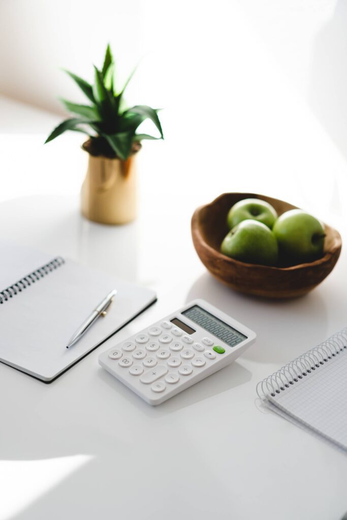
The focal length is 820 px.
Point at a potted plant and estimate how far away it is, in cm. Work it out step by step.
Position in the image: (107, 144)
Endpoints: (107, 46), (112, 222)
Apparent size = √((112 - 107)² + (222 - 46)²) = 176 px
Physical size ≈ 25.2 cm
Depth = focal length · physical size / apparent size = 820 · 25.2 / 176 = 117.4 cm
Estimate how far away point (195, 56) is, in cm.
145.0
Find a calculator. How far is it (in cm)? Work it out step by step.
Position in the image: (177, 351)
Endpoints: (114, 376), (244, 326)
Apparent size = √((244 - 114)² + (376 - 326)²) = 139 px
Physical size ≈ 15.5 cm
Depth = focal length · physical size / apparent size = 820 · 15.5 / 139 = 91.4 cm
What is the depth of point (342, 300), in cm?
107.2
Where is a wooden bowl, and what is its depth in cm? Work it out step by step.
Position in the image: (257, 273)
Endpoints: (191, 228), (322, 279)
Apparent size = √((322 - 191)² + (279 - 228)²) = 141 px
Physical size ≈ 17.5 cm
Depth = focal length · physical size / apparent size = 820 · 17.5 / 141 = 101.8 cm
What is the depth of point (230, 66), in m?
1.40
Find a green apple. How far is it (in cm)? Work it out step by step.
Position in the image: (251, 243)
Endpoints: (225, 237), (278, 250)
Apparent size = √((278 - 225)² + (250 - 237)²) = 55 px
Physical size ≈ 6.8 cm
Depth = focal length · physical size / apparent size = 820 · 6.8 / 55 = 101.4 cm
